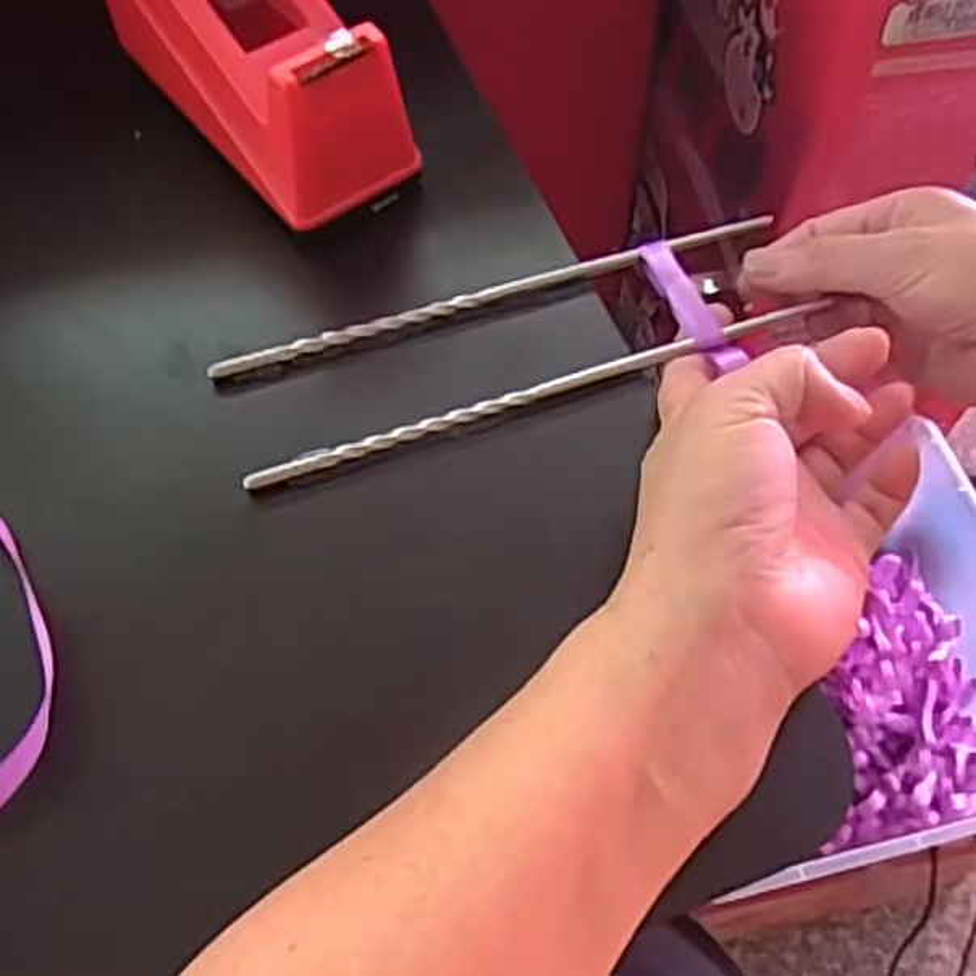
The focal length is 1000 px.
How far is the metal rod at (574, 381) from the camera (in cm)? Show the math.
Edges: (243, 485), (828, 299)
Real span ~ 21.8 cm
Span in pixels = sqrt((828 - 243)**2 + (485 - 299)**2) = 614 px
Depth = focal length * real span / span in pixels = 1000 * 21.8 / 614 = 35.5 cm
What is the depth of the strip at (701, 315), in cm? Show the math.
Edges: (645, 245), (734, 371)
Real span ~ 5.8 cm
Span in pixels = sqrt((734 - 645)**2 + (371 - 245)**2) = 154 px
Depth = focal length * real span / span in pixels = 1000 * 5.8 / 154 = 37.7 cm
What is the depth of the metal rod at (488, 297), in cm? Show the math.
Edges: (207, 375), (773, 218)
Real span ~ 22.2 cm
Span in pixels = sqrt((773 - 207)**2 + (375 - 218)**2) = 587 px
Depth = focal length * real span / span in pixels = 1000 * 22.2 / 587 = 37.8 cm
